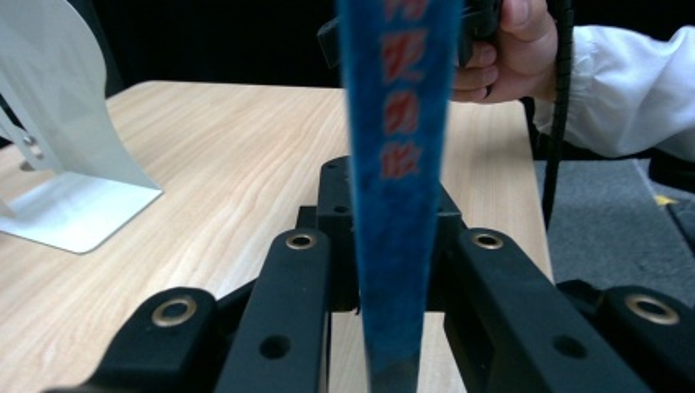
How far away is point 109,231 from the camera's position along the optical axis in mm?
290

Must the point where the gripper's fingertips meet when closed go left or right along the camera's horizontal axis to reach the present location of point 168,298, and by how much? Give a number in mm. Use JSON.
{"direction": "left", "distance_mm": 42}

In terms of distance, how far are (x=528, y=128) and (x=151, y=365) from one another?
44.7 cm

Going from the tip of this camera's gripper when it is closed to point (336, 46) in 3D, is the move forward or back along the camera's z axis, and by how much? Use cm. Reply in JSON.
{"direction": "forward", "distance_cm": 11.5}

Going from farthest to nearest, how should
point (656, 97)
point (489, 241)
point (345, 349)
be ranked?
1. point (656, 97)
2. point (345, 349)
3. point (489, 241)

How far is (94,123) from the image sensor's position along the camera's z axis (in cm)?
30.9

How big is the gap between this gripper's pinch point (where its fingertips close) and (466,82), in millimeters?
185

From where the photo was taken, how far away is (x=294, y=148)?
39.4cm

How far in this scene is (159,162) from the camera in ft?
1.252

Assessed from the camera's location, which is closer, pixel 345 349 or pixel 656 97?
pixel 345 349

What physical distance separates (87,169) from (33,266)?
0.394 ft

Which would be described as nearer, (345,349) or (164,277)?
(345,349)

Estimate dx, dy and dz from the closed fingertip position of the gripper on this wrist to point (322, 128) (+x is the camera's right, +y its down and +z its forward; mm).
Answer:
(-41, -84, 316)

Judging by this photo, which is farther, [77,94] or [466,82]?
[77,94]

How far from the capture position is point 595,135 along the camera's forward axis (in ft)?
1.006

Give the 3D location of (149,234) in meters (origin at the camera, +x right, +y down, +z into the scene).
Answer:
(-0.161, 0.031, 0.288)

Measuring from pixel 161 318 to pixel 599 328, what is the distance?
0.251ft

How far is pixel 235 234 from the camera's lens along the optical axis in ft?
0.930

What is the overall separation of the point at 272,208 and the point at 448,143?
198mm

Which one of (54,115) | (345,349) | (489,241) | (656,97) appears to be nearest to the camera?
(489,241)

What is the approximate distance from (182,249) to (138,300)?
4.8 centimetres

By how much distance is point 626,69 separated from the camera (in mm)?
279

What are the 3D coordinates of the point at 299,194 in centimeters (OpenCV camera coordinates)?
(-4.4, -0.3, 32.4)

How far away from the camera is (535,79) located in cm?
27.7

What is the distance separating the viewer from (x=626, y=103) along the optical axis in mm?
283

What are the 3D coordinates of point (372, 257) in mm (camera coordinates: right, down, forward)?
(4, 11, 63)
